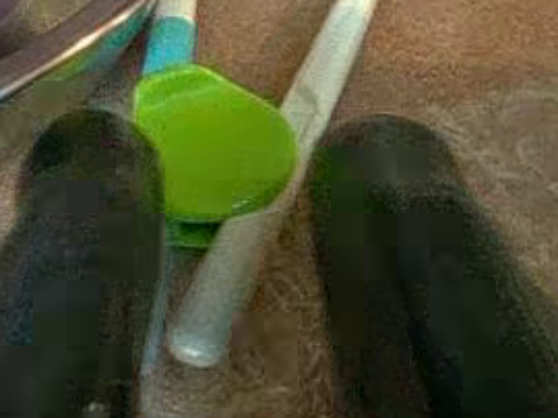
From the viewpoint of this photo, the surface at <222, 365> is 103 mm away.
Of the surface at <383, 239> and the green-tipped utensil @ <213, 139>, the one farther from the camera is the green-tipped utensil @ <213, 139>.
The picture puts the surface at <387, 243> at a depth of 79 mm.
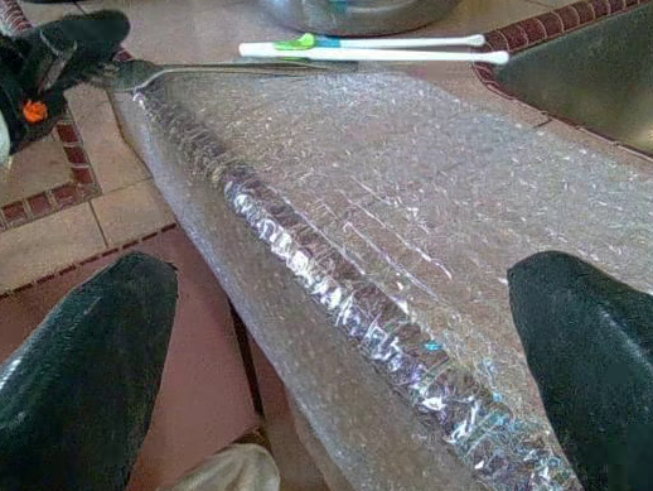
From the viewpoint of this photo, the surface at <369, 61> is 321 mm away.
Of the surface at <111, 105> and the bubble wrap @ <406, 205>, the one farther from the camera is the surface at <111, 105>.
The picture puts the surface at <158, 297> at a depth of 89 mm.
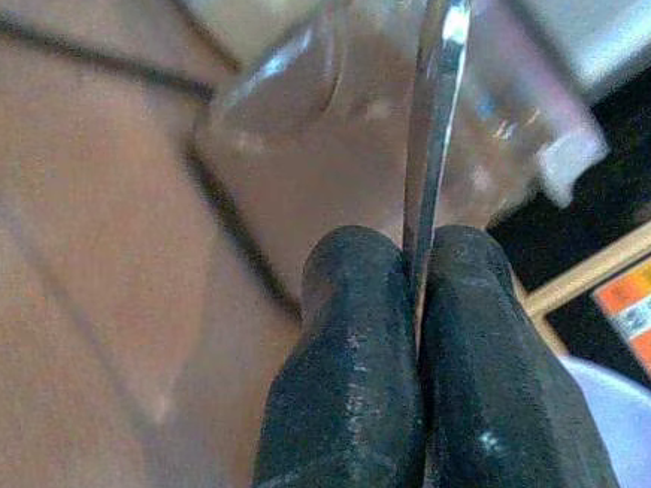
From the viewpoint of this photo, the surface at <568, 151> is 218 mm away.
Of the metal spoon @ <433, 91> and the surface at <615, 187>, the one farther from the camera is the surface at <615, 187>.
The picture puts the surface at <387, 166> at a depth of 225 mm.
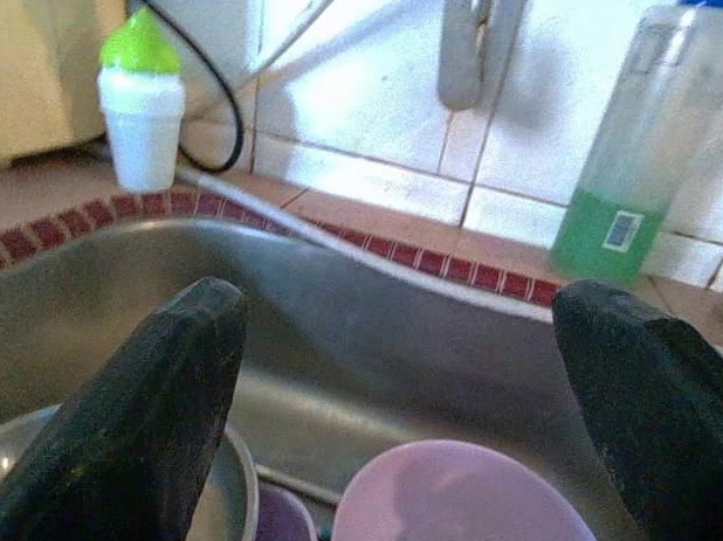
From the viewpoint of this photo, the surface at <498, 25> is 308 mm away.
Of the surface at <274, 283> and the purple bowl @ <458, 496>, the one farther from the camera is the surface at <274, 283>.
The picture puts the surface at <524, 242> at a depth of 375 mm.
